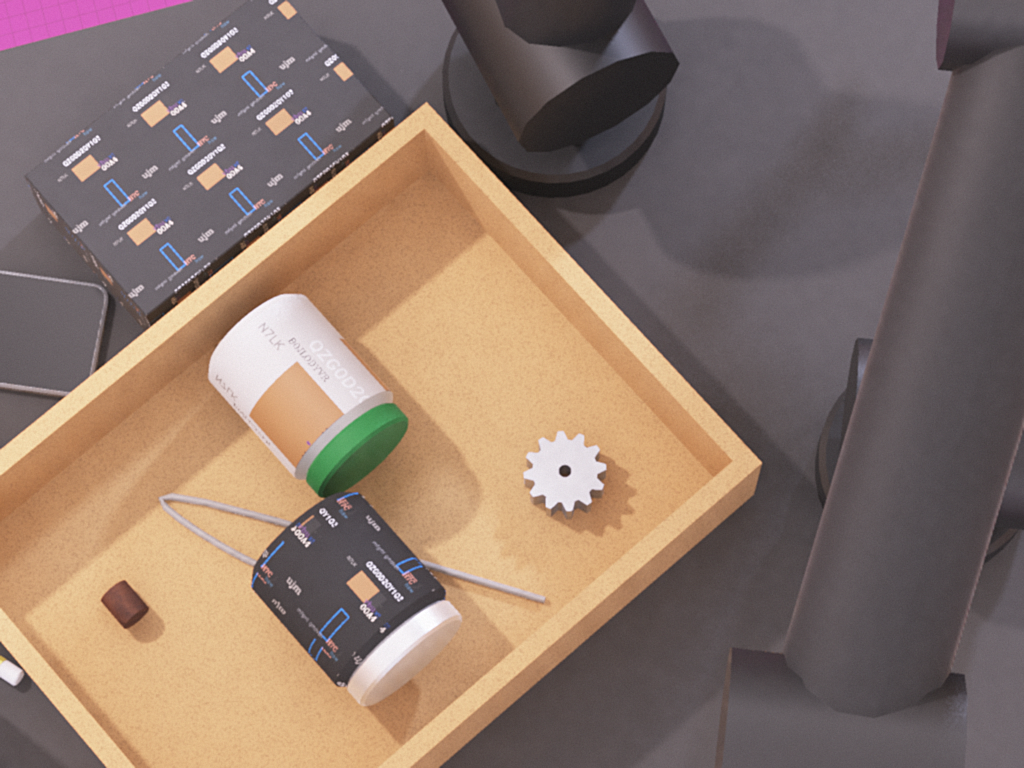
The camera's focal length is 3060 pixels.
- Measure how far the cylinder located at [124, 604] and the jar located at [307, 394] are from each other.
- Roughly 0.17 meters in a straight line.
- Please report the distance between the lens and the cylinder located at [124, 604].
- Looks like 1.82 meters.
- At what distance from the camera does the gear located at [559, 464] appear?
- Roughly 1.84 meters from the viewpoint.
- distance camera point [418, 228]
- Looks like 1.90 meters.
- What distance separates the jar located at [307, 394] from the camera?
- Roughly 1.80 meters from the viewpoint.
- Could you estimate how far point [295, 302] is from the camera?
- Depth: 1.82 meters.
